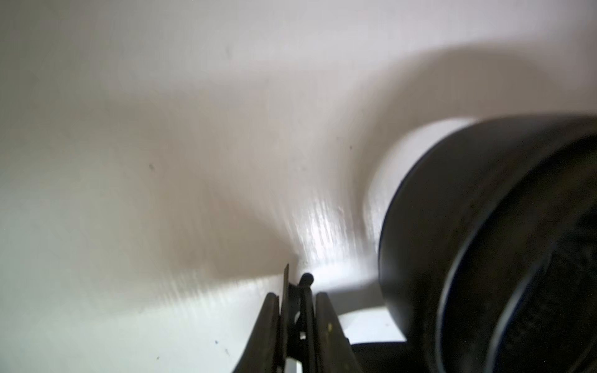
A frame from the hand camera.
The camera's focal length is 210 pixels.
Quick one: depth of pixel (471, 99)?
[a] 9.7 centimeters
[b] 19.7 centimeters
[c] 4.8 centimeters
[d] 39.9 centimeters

a

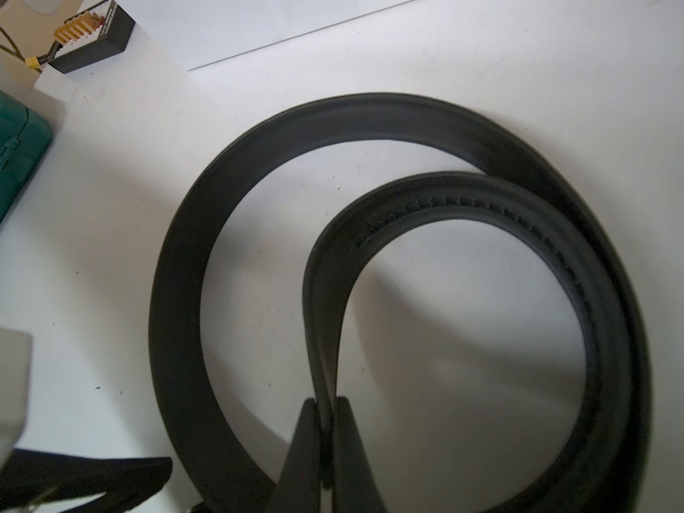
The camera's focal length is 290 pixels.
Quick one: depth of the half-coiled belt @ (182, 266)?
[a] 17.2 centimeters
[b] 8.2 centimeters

a

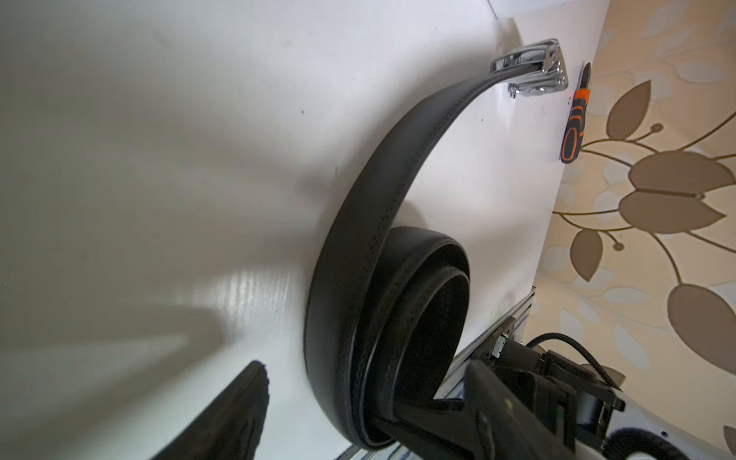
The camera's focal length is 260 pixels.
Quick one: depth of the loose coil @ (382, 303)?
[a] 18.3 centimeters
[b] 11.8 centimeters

b

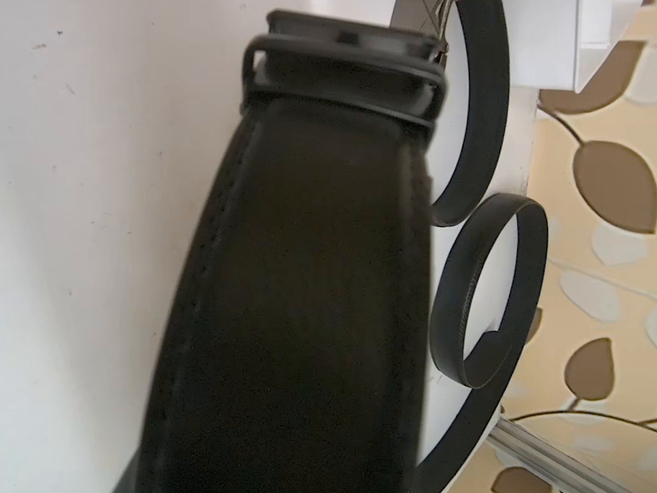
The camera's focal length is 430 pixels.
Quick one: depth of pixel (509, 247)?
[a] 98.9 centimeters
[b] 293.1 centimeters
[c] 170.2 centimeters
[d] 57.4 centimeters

d

